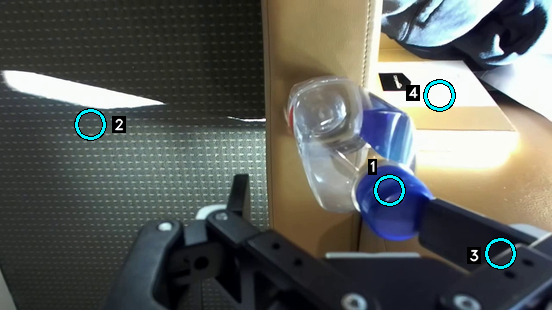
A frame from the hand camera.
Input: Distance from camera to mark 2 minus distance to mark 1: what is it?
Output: 863 mm
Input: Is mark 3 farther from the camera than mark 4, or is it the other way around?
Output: mark 4
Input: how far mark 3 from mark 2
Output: 1156 mm
